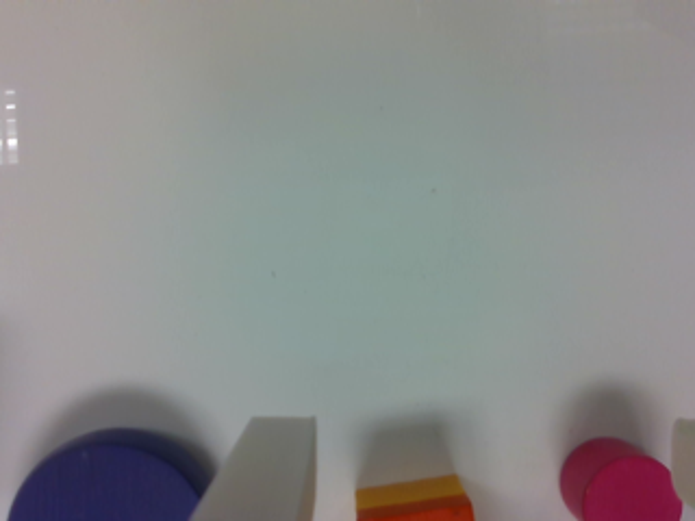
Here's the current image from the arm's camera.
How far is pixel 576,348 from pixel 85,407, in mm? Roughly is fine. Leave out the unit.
186
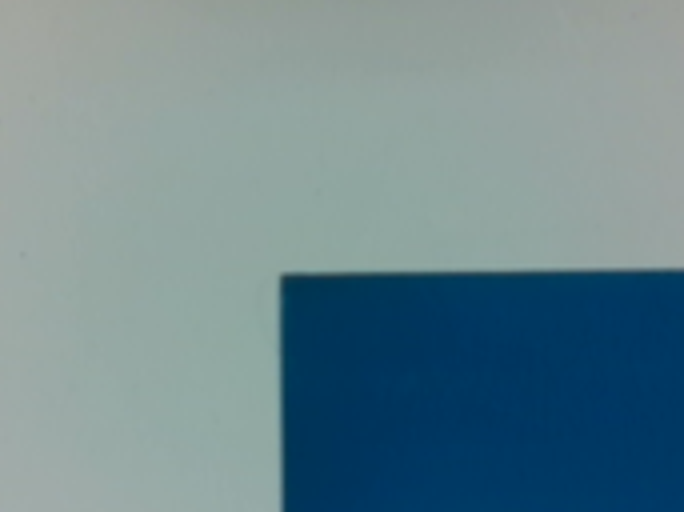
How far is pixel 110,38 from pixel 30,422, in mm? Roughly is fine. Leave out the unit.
96
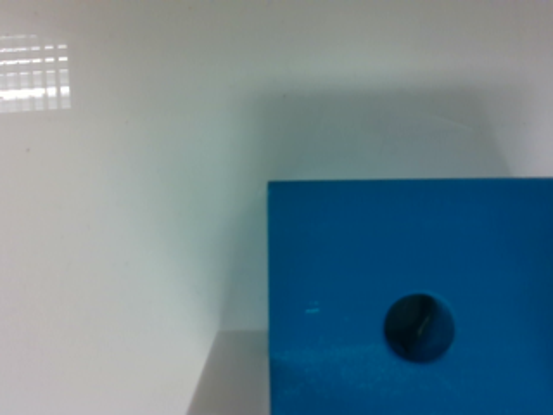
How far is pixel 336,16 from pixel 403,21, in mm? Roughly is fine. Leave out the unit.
42
